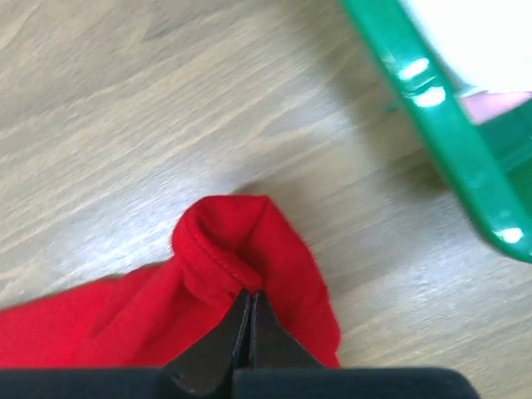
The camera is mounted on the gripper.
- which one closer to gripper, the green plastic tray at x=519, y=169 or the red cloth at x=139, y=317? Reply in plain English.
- Between the green plastic tray and the red cloth, my fingertips are closest to the red cloth.
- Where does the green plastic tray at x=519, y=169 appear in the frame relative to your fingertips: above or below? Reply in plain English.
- In the frame, the green plastic tray at x=519, y=169 is above the fingertips.
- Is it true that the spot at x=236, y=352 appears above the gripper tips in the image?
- No.
